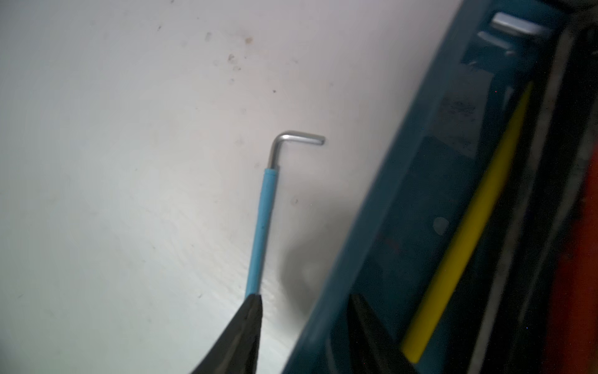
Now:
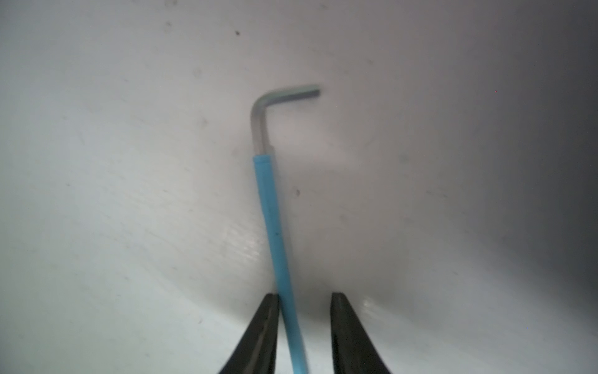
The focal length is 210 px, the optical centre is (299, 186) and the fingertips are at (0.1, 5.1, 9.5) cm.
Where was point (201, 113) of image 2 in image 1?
[240, 136]
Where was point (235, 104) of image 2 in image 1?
[265, 134]
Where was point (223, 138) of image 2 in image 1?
[250, 155]
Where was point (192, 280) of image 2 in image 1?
[203, 257]
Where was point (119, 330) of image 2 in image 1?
[134, 292]
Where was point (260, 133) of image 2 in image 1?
[273, 154]
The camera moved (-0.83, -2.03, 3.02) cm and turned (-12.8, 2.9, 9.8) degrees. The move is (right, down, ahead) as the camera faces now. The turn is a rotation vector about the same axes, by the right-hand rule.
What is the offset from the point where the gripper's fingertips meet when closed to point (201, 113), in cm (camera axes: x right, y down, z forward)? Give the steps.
In image 1: (240, 136)
Lens distortion: small
Without the rotation = (240, 136) rotated by (12.8, -2.9, -9.8) degrees = (210, 95)
Parallax in y = 95 - 113 = -18 px
Pixels from centre = 95 - 186 = -91 px
Depth = (focal length × move down - pixels from centre × move ahead) / parallax = (210 × (-2.03) - (-91) × 3.02) / (-18) = (-426.3 - (-274.82)) / (-18) = -151.48 / (-18) = 8.4 cm
Right of the camera ≈ -3.9 cm
Down from the camera ≈ -2.7 cm
Offset = (right, down, depth) - fingertips = (-3.9, -2.7, 8.4) - (0.1, 5.1, 9.5) = (-4.0, -7.8, -1.1) cm
If I closed now, would that point be between the fingertips? no
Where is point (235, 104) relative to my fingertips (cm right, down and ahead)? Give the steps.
In image 1: (265, 134)
Lens distortion: small
Without the rotation = (265, 134) rotated by (12.8, -2.9, -9.8) degrees = (237, 88)
Parallax in y = 88 - 104 = -16 px
Pixels from centre = 88 - 186 = -98 px
Depth = (focal length × move down - pixels from centre × move ahead) / parallax = (210 × (-2.03) - (-98) × 3.02) / (-16) = (-426.3 - (-295.96)) / (-16) = -130.34 / (-16) = 8.1 cm
Right of the camera ≈ -2.4 cm
Down from the camera ≈ -3.0 cm
Offset = (right, down, depth) - fingertips = (-2.4, -3.0, 8.1) - (0.1, 5.1, 9.5) = (-2.5, -8.1, -1.4) cm
If I closed now, would that point be between the fingertips? no
